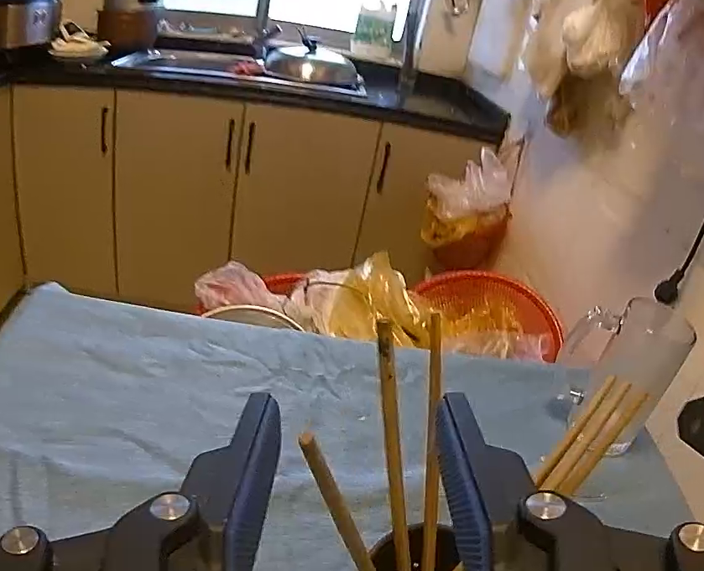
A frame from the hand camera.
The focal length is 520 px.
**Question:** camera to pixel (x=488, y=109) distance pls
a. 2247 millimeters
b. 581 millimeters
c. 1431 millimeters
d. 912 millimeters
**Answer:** c

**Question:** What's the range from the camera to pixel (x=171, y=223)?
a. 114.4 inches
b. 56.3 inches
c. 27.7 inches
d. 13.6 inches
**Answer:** b

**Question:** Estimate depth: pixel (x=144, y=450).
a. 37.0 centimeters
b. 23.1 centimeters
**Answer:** a

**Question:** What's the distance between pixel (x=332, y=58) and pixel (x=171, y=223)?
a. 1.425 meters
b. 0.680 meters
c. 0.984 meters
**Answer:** b

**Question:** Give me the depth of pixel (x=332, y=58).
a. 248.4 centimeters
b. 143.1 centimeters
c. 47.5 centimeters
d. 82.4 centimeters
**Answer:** b

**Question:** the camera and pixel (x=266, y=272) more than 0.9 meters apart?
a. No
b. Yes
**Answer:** b

